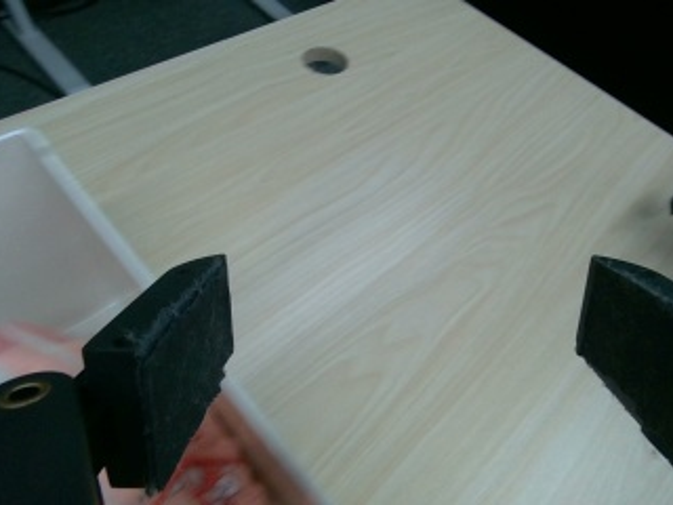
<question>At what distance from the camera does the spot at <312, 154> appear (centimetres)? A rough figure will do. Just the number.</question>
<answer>41</answer>
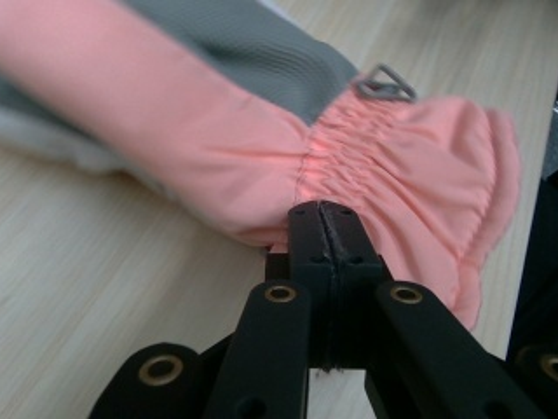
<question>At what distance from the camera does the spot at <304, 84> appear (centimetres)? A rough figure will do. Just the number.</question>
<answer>15</answer>
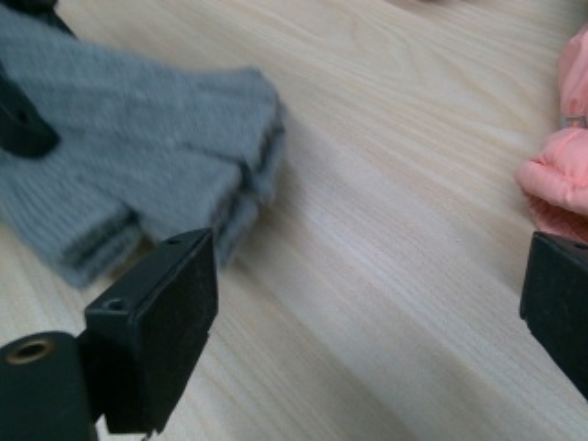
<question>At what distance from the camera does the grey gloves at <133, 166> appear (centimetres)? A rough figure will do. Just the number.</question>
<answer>14</answer>
